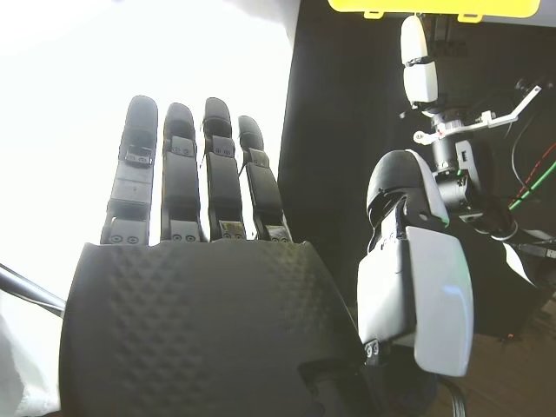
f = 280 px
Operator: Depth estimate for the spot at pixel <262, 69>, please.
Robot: 0.523 meters.
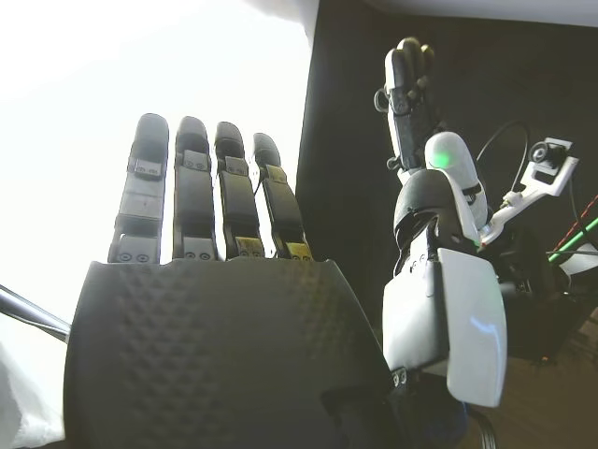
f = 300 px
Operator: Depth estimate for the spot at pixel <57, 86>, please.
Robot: 0.310 meters.
